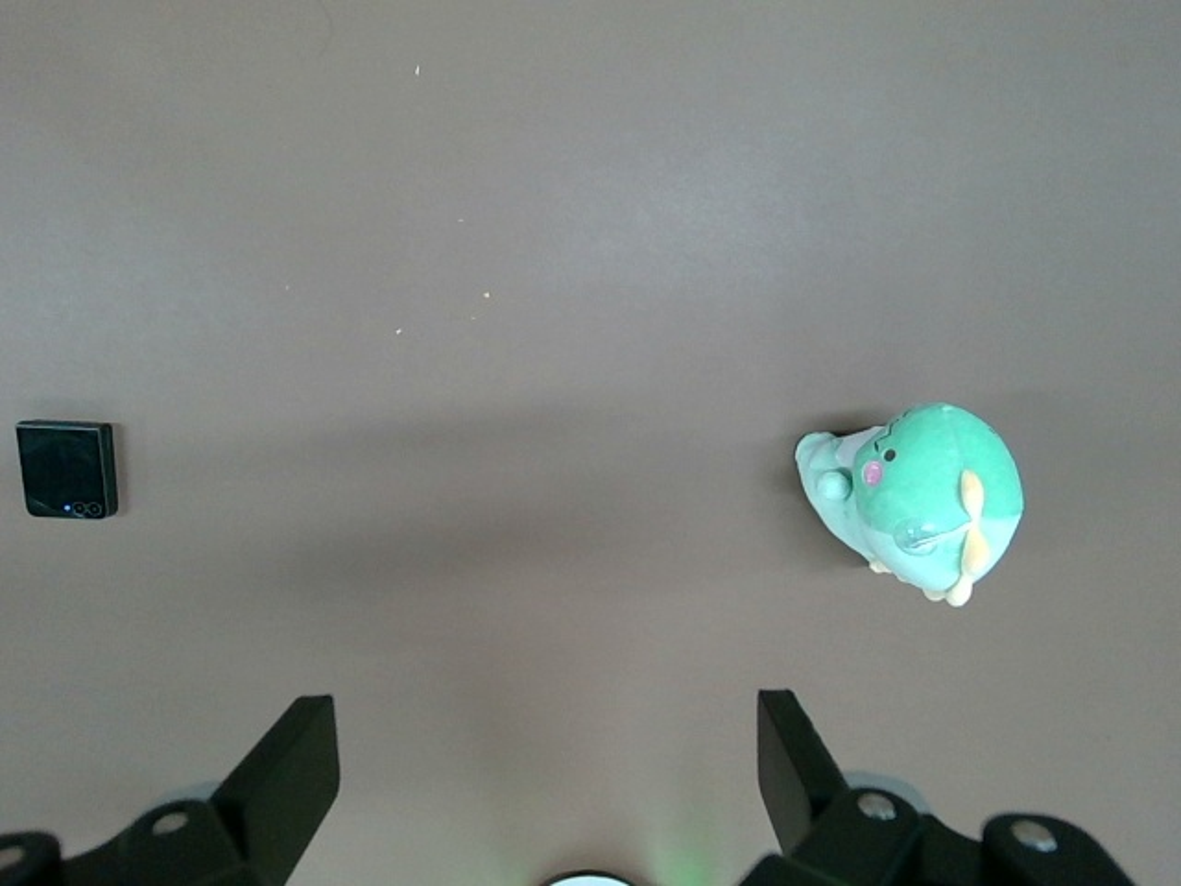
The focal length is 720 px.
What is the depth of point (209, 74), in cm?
55.8
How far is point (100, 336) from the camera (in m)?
0.599
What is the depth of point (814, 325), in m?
0.591
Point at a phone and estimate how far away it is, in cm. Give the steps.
Pixel: (65, 469)
Opposite edges: (67, 421), (67, 517)
Size in the image = 517 - 421 = 96 px
True size ≈ 8.5 cm
Distance = focal length · true size / size in the image = 720 · 8.5 / 96 = 63.8 cm
